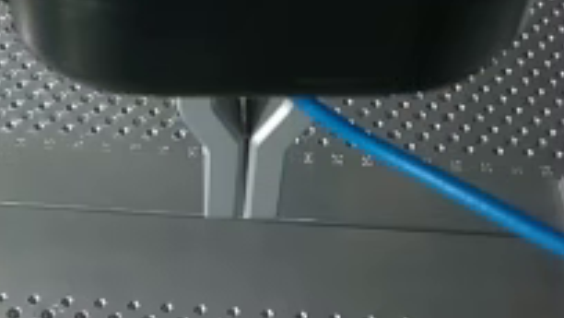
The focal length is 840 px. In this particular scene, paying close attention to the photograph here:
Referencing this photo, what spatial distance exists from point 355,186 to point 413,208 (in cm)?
4.0

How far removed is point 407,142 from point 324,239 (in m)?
0.106

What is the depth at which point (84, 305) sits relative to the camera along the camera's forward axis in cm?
48.7

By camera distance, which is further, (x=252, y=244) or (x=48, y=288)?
(x=252, y=244)

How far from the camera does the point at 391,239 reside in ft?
1.791

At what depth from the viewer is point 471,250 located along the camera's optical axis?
0.548 m

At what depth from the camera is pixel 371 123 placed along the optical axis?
2.003 feet

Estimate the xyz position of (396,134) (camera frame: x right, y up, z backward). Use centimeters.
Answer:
(8.0, 1.7, -60.5)

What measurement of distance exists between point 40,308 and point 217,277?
108 millimetres

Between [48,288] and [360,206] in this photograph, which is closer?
[48,288]

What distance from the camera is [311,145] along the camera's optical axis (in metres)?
0.591

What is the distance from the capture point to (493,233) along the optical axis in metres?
0.557

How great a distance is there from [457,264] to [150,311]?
7.59 inches

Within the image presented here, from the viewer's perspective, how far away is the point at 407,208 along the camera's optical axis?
1.847 feet

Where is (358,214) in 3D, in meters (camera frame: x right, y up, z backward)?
(0.049, -0.036, -0.555)

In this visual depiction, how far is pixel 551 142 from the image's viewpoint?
2.018 feet

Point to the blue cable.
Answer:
(521, 230)
